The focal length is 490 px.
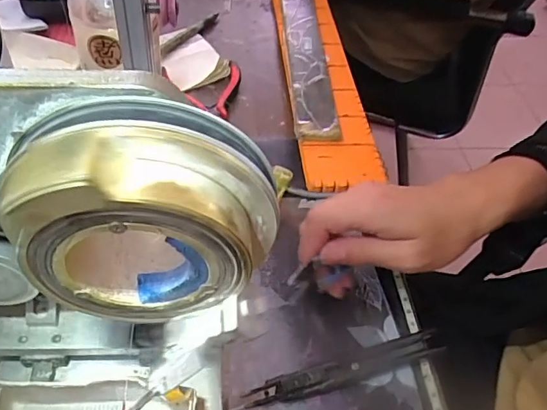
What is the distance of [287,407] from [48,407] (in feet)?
0.485

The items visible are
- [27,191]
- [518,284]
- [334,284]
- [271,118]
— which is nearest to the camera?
[27,191]

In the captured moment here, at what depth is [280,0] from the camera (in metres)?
0.593

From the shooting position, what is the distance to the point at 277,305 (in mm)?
364

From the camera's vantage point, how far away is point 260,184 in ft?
0.647

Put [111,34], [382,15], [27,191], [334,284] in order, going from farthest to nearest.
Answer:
[382,15], [111,34], [334,284], [27,191]

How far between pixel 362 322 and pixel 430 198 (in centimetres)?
10.2

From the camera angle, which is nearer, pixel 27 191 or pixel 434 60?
pixel 27 191

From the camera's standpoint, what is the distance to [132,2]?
12.55 inches

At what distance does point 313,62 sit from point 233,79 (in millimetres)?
91

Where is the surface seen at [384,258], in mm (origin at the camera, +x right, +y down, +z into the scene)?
(72, 35, 330)

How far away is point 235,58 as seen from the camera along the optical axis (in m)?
0.545

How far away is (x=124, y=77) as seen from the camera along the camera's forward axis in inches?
7.11

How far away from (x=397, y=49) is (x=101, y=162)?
76.6 centimetres

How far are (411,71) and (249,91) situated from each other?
48.1 centimetres

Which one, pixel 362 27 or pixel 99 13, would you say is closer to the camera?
pixel 99 13

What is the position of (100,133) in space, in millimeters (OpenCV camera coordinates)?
(-62, -26, 169)

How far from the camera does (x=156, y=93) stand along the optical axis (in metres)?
0.182

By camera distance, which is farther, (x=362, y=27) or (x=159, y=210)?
(x=362, y=27)

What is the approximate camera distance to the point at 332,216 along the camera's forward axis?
1.043ft

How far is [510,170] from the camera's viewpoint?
1.279ft

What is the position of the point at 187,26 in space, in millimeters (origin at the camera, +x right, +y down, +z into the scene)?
(-101, -209, 558)

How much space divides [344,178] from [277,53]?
21.0cm
